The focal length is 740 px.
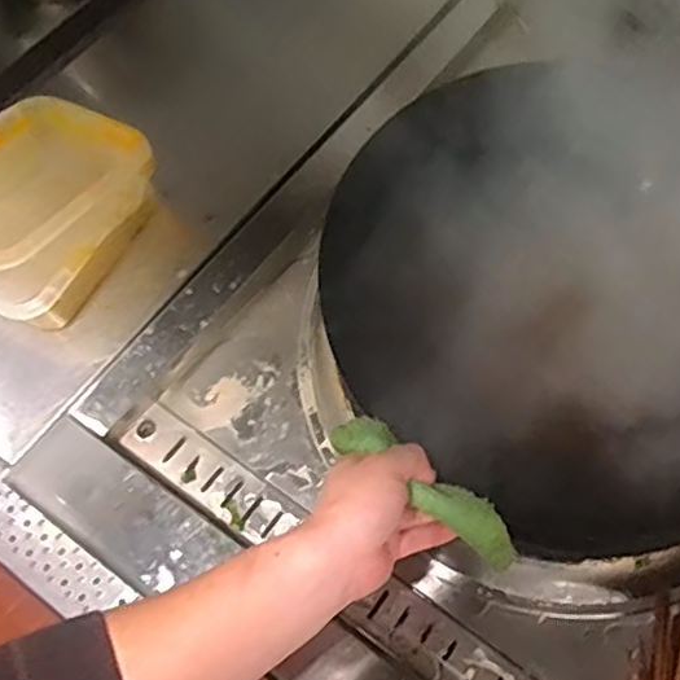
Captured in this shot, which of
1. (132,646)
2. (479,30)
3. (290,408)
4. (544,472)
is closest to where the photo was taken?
(132,646)

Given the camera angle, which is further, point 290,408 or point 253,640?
point 290,408

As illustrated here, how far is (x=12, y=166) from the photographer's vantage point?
0.765 m

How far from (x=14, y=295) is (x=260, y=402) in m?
0.239

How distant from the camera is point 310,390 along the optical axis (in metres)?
0.765

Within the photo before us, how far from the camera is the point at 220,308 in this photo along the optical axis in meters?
0.790

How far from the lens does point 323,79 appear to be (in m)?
1.030

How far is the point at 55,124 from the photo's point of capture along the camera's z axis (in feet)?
2.543

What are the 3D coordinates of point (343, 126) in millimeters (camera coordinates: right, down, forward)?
(9, -241, 840)

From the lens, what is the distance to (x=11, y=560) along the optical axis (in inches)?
59.49

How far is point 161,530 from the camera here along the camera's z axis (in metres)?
0.678

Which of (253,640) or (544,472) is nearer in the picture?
(253,640)

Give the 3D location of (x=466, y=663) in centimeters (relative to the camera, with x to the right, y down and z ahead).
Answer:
(11.5, 28.6, 64.1)

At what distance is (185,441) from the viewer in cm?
75.8

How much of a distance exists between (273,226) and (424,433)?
374 millimetres

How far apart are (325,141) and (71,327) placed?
33.0cm

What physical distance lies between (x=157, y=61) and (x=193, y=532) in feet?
2.155

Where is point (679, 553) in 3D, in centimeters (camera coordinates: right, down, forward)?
(29.2, 18.3, 59.8)

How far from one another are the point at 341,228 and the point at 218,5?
56.7 cm

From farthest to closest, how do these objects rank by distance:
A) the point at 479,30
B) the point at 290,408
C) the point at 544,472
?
the point at 479,30 > the point at 290,408 > the point at 544,472

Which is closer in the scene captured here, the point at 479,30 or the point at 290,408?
the point at 290,408

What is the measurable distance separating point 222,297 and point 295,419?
0.149 metres

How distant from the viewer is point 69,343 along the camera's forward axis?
77.4 centimetres
